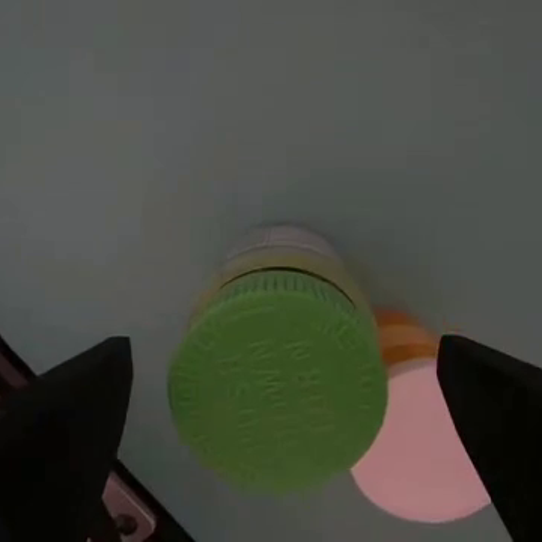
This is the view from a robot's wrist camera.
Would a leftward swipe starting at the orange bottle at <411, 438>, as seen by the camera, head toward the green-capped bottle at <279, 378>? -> yes
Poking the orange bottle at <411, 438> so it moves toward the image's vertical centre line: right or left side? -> right
